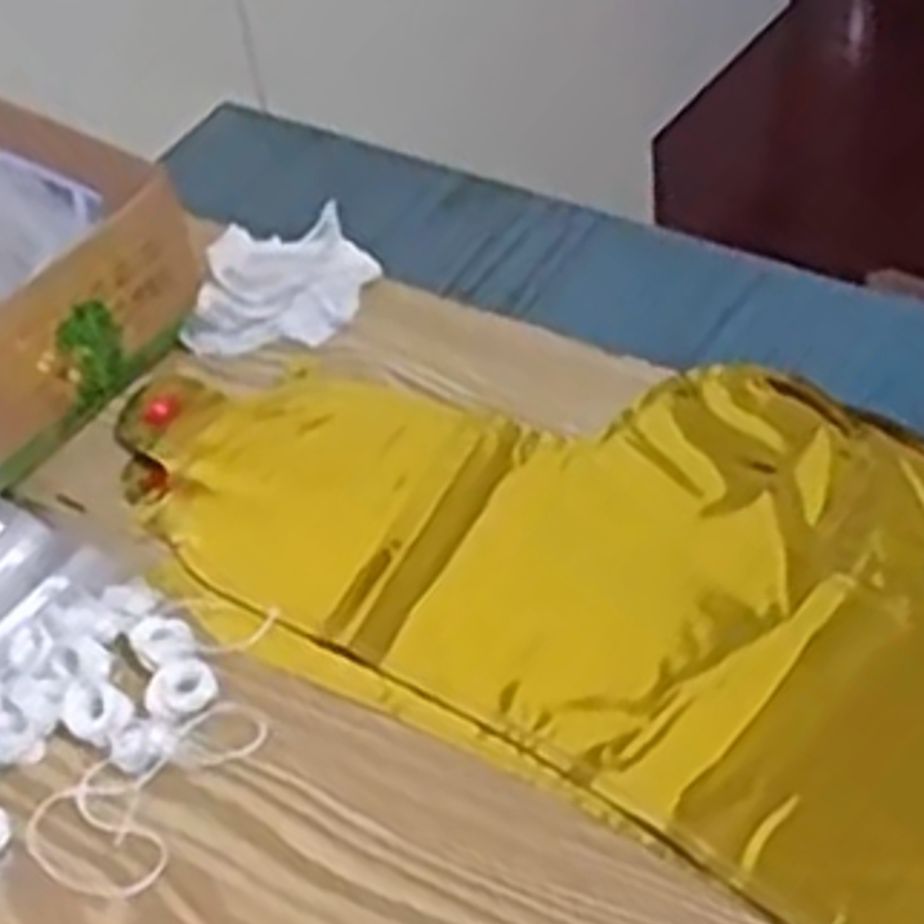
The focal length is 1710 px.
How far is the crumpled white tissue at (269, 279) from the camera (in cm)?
68.7
